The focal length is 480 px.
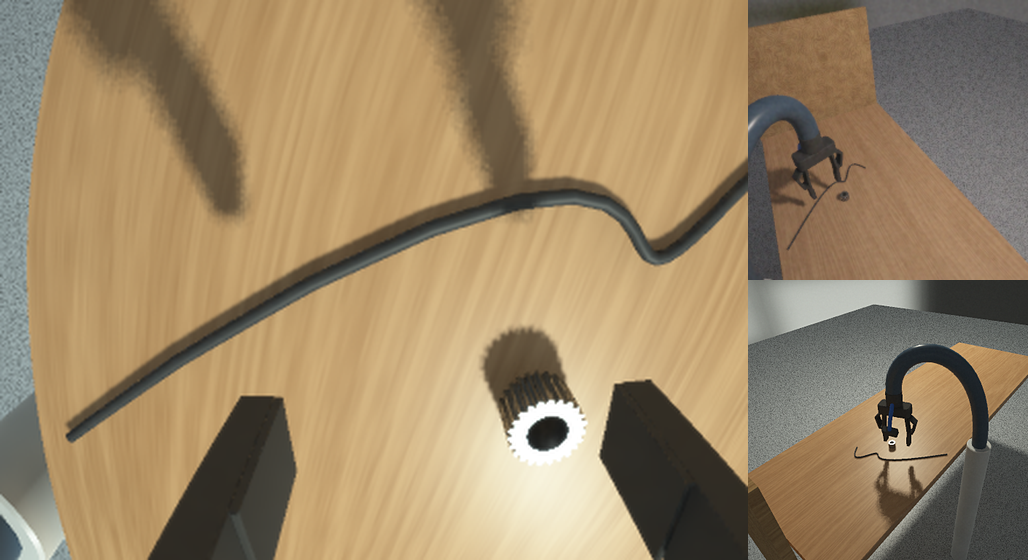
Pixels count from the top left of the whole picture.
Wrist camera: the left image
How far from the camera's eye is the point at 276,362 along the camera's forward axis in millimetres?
176

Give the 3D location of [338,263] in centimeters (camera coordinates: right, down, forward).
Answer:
(-1.2, -0.5, 15.8)

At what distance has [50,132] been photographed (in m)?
0.155

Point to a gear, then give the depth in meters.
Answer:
(547, 431), 0.166 meters

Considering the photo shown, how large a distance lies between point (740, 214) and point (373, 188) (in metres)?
0.140

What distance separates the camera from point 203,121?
151 mm

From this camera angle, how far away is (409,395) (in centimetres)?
17.6

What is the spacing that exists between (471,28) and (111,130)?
5.15 inches

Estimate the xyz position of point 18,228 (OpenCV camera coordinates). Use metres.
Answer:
(-0.965, -0.147, 1.048)

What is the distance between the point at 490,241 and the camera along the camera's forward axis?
0.512 feet

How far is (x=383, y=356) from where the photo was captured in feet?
0.564

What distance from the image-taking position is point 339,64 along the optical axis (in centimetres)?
14.2

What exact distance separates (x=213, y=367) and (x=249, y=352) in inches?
0.73

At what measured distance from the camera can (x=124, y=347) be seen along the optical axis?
180 millimetres

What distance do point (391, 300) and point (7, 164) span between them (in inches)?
52.58
